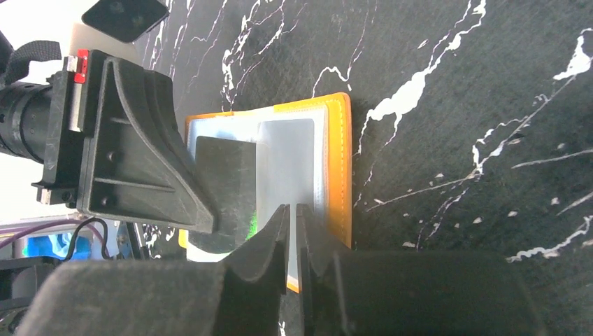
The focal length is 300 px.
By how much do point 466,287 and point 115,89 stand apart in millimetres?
211

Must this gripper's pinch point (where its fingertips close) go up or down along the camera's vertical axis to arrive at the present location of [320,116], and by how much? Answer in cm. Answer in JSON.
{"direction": "up", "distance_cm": 4.5}

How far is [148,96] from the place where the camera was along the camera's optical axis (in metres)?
0.204

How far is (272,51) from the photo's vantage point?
184 millimetres

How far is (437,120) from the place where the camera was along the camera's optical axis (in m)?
0.111

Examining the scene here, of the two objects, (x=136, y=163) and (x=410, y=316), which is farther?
(x=136, y=163)

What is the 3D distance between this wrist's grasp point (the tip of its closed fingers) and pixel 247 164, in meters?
0.054

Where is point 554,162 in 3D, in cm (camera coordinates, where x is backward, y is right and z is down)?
(-8.7, 7.4, -0.2)

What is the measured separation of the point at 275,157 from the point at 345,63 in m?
0.062

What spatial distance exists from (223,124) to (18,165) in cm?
58.2

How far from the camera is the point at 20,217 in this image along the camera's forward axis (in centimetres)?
60.5

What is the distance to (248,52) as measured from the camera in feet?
0.666

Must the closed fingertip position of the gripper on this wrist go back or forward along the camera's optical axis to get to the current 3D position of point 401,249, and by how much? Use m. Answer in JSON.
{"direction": "back", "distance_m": 0.026}

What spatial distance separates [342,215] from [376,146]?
0.111ft

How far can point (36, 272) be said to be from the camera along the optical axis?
0.343m

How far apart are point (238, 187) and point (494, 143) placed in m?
0.140

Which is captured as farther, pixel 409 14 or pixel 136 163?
pixel 136 163

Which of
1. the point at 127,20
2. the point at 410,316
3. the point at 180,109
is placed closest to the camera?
the point at 410,316

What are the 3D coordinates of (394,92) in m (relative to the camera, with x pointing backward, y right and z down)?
(-0.124, 0.040, -0.032)

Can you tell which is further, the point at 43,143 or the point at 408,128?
the point at 43,143

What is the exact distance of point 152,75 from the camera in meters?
0.209

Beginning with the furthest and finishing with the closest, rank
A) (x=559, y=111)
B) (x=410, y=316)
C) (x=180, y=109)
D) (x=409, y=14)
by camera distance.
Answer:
(x=180, y=109) > (x=409, y=14) > (x=559, y=111) > (x=410, y=316)

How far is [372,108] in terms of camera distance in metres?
0.132

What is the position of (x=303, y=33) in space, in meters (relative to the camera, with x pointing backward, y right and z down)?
(-0.164, 0.003, -0.074)

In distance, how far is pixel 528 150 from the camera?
3.58 inches

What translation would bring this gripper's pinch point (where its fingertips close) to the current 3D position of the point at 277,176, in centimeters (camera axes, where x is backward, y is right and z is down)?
(-2.1, -0.9, -1.6)

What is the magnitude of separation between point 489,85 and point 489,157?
0.024 meters
